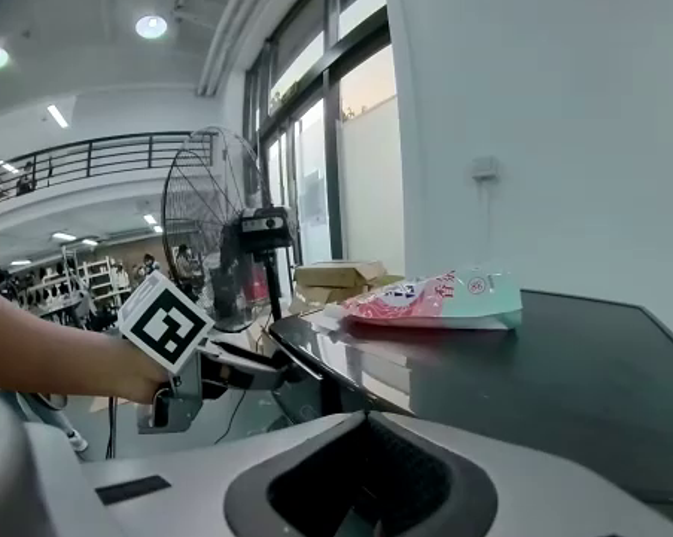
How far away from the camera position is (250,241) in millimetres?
801

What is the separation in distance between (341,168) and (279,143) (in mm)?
1290

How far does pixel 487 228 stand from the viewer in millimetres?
708

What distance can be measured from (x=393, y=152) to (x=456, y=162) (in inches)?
28.82

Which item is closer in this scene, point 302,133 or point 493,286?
point 493,286

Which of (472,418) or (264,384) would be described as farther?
(264,384)

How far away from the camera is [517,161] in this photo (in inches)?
23.34

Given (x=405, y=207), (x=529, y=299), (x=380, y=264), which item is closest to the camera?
(x=529, y=299)

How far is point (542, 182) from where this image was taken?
1.756 feet

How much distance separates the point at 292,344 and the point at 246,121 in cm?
451.4

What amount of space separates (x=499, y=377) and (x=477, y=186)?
789 millimetres

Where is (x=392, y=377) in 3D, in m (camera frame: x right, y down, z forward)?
(0.049, 0.097, 0.182)

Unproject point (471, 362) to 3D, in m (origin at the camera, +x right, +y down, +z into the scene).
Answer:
(0.130, 0.089, 0.182)

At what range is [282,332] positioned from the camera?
335 millimetres

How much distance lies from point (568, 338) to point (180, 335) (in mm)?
429

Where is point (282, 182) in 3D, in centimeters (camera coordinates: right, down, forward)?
(-64.1, -101.1, 262.7)

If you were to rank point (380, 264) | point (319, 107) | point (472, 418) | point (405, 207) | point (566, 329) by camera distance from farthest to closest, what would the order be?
point (319, 107)
point (380, 264)
point (405, 207)
point (566, 329)
point (472, 418)

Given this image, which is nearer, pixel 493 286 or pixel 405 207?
pixel 493 286

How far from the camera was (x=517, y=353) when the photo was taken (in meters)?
0.179

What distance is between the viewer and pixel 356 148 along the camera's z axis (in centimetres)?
168.5

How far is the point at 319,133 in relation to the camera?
80.04 inches

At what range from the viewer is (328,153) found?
188.1 cm

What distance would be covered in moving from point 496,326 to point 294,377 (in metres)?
0.268
